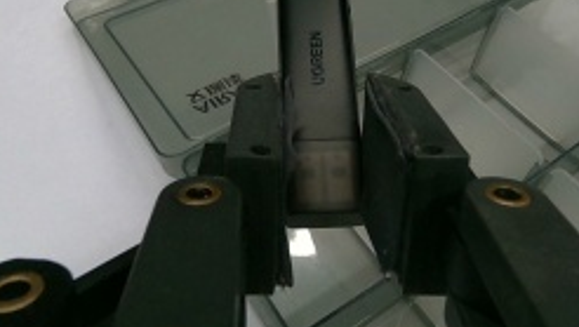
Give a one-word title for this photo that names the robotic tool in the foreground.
Gripper
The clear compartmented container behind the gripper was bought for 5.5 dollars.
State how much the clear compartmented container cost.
5.5 dollars
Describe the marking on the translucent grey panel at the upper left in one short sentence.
It has dark printed lettering that appears upside down inside a thin dark outline.
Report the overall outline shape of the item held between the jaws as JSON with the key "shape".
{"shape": "rectangular"}
what is distance between the point at (262, 36) and the small black adapter at (316, 99)
Answer in millimeters.
147
